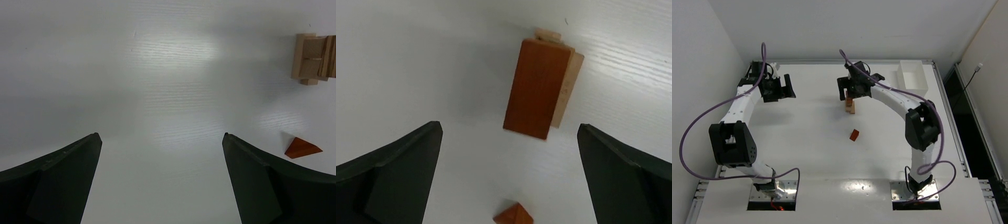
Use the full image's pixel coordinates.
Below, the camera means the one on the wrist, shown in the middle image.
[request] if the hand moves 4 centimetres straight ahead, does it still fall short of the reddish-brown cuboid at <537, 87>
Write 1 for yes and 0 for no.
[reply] 0
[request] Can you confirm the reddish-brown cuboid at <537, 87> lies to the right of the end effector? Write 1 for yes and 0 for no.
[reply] 1
